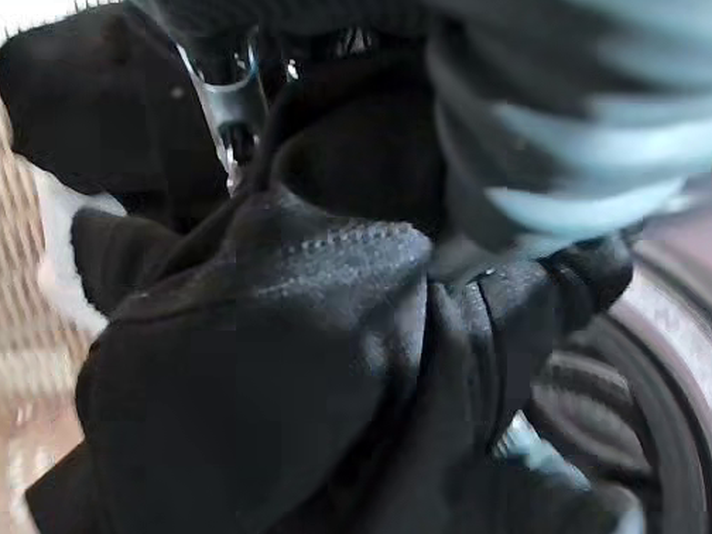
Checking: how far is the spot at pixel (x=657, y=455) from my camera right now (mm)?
329 mm
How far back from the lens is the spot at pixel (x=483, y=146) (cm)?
6.5 cm
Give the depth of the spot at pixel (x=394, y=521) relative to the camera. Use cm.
8.4 cm
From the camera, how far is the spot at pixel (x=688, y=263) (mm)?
304 mm
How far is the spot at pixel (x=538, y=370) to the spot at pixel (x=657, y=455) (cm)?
29.9 cm
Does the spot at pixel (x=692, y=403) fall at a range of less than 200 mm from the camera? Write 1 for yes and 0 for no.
0
